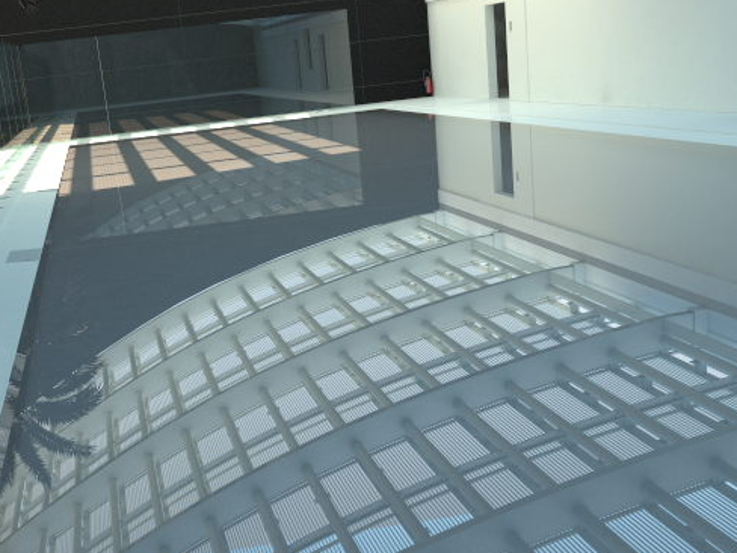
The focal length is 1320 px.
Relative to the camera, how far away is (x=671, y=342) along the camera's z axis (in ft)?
24.0

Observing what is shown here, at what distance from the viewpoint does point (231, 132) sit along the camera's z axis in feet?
113

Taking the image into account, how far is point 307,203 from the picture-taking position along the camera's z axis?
1616 centimetres

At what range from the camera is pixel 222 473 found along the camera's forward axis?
223 inches

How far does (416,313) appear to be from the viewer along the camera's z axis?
8.82 meters

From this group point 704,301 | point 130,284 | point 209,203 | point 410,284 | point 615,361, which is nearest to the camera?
point 615,361

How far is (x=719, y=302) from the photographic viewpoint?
8221mm

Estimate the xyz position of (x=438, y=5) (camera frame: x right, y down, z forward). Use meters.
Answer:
(1.94, -7.51, 39.88)

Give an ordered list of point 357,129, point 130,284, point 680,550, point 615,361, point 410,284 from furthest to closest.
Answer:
point 357,129, point 130,284, point 410,284, point 615,361, point 680,550

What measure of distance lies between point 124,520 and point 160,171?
18964mm

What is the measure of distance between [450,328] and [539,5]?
79.2 feet

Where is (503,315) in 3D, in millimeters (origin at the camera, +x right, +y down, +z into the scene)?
(851, 252, 8493)

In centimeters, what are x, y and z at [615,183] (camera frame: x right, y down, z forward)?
(266, -96, 1490)

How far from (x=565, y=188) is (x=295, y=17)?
2520 cm

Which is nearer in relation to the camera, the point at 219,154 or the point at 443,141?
the point at 443,141

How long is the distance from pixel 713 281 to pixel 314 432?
3749 mm

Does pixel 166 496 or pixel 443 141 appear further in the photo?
pixel 443 141

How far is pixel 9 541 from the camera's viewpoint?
5.03 meters

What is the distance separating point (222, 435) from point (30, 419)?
1298mm

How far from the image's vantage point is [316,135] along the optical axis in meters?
29.3

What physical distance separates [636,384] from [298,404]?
1.68 meters

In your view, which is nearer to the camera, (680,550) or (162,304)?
(680,550)

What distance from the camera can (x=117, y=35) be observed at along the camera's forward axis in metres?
38.1
